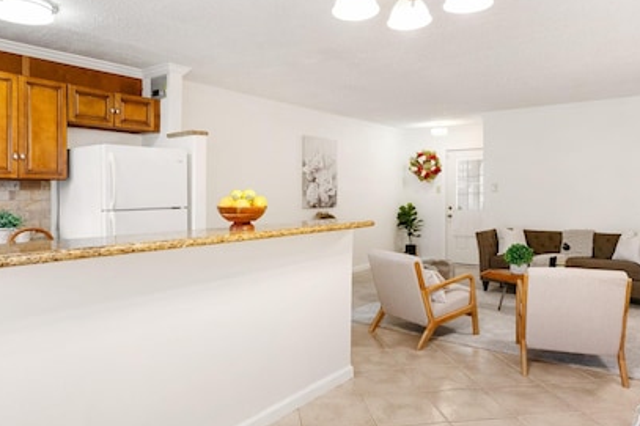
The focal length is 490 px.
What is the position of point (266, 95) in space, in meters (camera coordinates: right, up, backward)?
(-0.65, 1.44, -5.91)

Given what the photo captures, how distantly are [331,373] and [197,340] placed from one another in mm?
1226

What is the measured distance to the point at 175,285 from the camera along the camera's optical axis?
2.35 metres

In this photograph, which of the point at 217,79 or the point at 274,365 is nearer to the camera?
the point at 274,365

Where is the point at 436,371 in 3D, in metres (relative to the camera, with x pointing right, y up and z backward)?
(0.85, -1.15, -3.68)

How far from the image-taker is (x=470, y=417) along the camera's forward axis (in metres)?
2.98

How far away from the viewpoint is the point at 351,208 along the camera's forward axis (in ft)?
25.9

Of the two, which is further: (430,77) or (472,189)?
(472,189)

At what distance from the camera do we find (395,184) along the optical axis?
29.5 ft

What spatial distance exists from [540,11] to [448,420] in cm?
261

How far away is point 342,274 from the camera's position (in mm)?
3483

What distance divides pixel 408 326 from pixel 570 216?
3296 millimetres

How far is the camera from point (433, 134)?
8524 millimetres

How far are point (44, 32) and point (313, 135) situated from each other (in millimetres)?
3969

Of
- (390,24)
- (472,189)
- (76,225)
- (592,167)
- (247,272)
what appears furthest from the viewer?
(472,189)

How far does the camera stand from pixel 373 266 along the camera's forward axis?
4.43 m

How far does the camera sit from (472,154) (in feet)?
28.3

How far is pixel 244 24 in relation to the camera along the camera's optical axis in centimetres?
339

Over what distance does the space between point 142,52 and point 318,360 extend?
2854 millimetres

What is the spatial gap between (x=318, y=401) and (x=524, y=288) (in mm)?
1808

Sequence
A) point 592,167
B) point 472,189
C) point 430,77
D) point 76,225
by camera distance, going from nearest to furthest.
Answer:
point 76,225 < point 430,77 < point 592,167 < point 472,189

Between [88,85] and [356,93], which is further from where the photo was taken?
[356,93]

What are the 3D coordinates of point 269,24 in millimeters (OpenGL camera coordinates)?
(-353, 1326, -3391)
